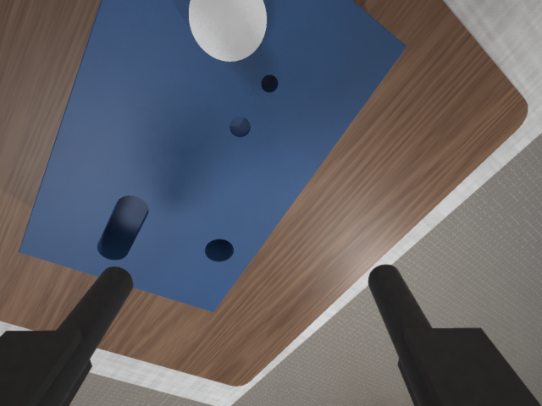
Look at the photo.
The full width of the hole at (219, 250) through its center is 1.6 cm.
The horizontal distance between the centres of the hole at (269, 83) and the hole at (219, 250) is 9.1 cm.
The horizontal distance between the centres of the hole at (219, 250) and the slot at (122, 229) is 5.0 cm.
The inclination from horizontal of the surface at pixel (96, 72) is 0°.
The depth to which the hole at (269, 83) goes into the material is 1.2 cm.
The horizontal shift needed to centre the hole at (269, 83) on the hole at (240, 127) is 2.2 cm.
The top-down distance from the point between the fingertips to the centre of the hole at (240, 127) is 4.7 cm.
